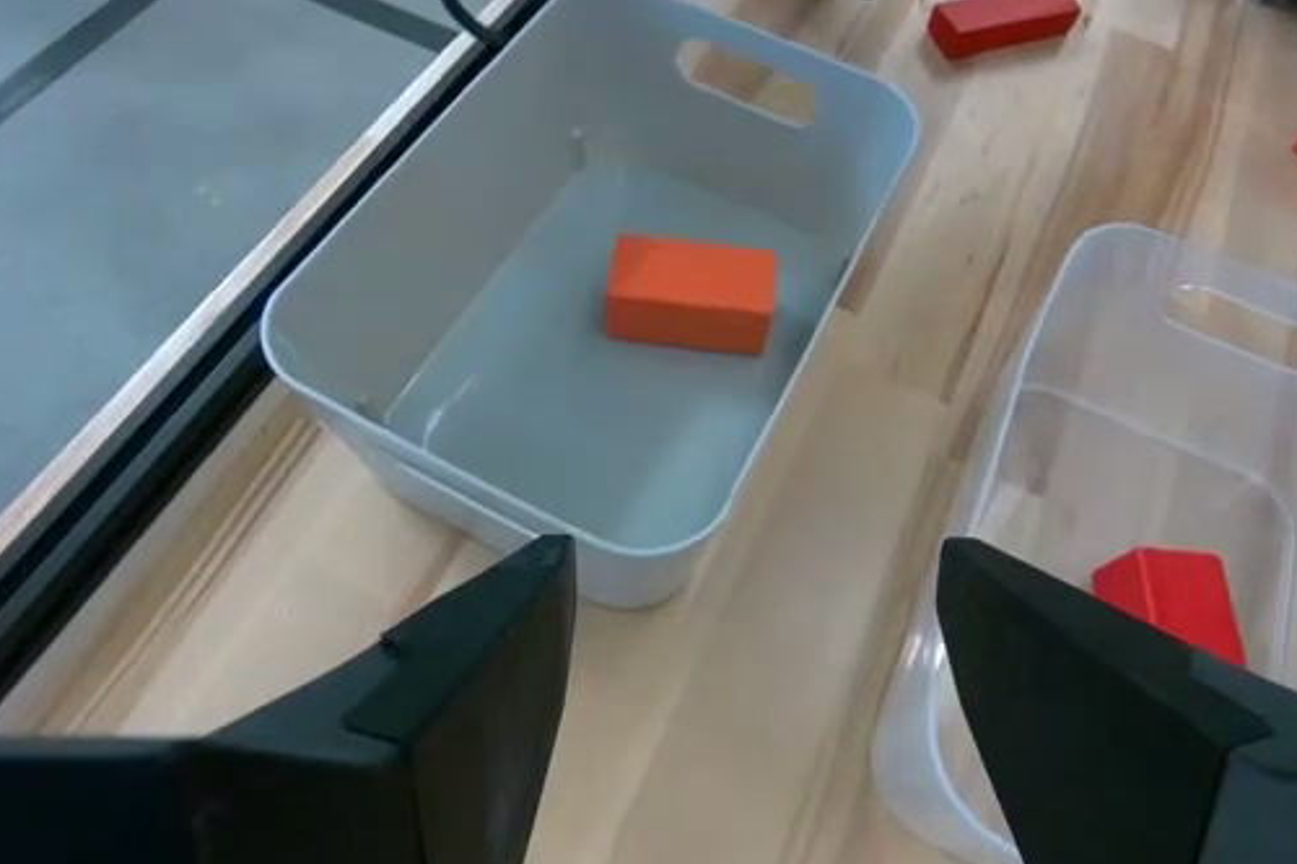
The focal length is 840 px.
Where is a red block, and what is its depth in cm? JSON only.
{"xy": [1166, 592], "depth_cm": 26.5}
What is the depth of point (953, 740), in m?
0.271
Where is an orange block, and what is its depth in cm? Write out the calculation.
Location: (691, 294)
Opposite edges: (608, 286), (776, 304)
Span in the image = √((776 − 608)² + (304 − 286)²) = 169 px
Physical span ≈ 6.1 cm
Depth = focal length × physical span ÷ span in the image = 840 × 6.1 ÷ 169 = 30.3 cm
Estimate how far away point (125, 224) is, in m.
1.362
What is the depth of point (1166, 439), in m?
0.332
